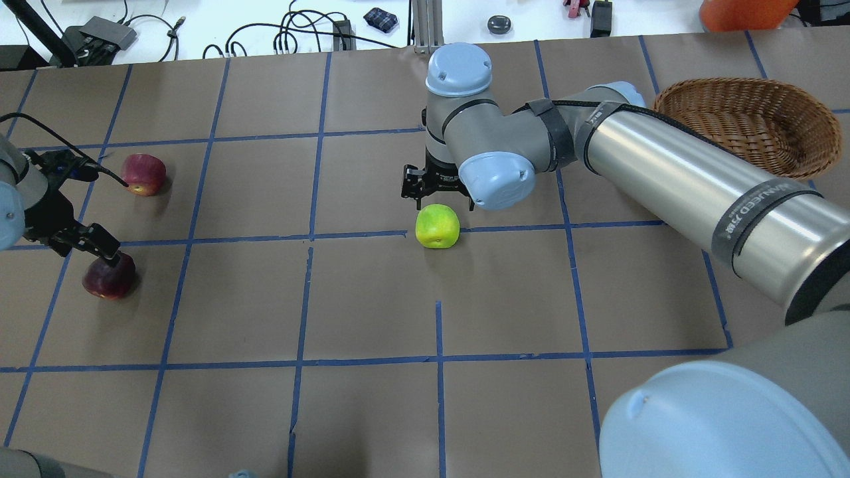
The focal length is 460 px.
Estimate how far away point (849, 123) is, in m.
0.929
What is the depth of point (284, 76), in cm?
107.0
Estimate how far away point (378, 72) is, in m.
1.055
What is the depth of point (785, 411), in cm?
18.7
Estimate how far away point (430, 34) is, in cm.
102.6
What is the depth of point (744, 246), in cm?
32.8
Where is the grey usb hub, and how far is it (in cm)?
(97, 42), 122.9 cm
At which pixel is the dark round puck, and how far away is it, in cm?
(499, 24), 117.8 cm
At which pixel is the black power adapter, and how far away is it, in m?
(601, 11), 1.176 m
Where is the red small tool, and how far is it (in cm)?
(573, 6), 120.3 cm
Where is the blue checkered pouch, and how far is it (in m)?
(385, 21), 1.208 m
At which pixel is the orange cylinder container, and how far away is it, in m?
(715, 16), 1.108 m
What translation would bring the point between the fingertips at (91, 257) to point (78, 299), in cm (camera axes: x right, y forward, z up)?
-8.5, 8.4, -8.3
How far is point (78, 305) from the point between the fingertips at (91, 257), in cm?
14.8
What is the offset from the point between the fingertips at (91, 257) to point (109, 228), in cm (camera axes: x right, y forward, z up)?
-6.6, 14.3, 5.1
